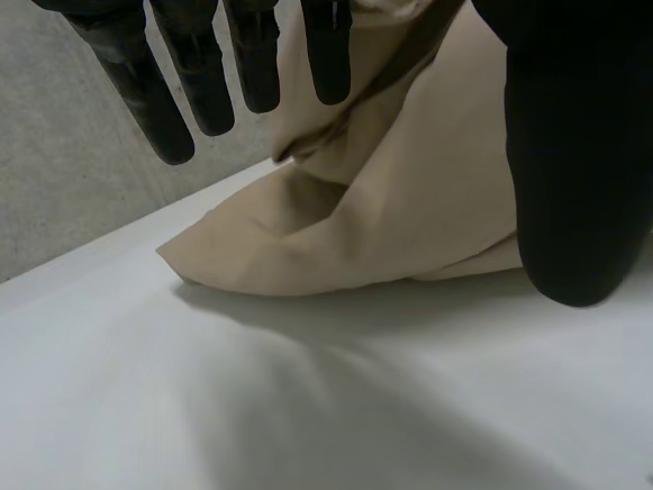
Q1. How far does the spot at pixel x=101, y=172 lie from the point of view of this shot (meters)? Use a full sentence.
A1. Measured from the camera, the spot at pixel x=101, y=172 is 0.64 metres away.

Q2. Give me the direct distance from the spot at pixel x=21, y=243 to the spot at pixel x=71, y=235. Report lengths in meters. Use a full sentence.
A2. The 3D distance between the spot at pixel x=21, y=243 and the spot at pixel x=71, y=235 comes to 0.06 metres.

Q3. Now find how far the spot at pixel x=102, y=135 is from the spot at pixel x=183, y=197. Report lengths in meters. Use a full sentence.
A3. From the spot at pixel x=183, y=197 to the spot at pixel x=102, y=135 it is 0.14 metres.

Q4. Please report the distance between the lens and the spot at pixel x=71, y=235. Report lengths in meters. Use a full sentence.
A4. The spot at pixel x=71, y=235 has a depth from the camera of 0.64 metres.

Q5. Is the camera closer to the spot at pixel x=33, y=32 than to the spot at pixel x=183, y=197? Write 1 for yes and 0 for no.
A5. 1

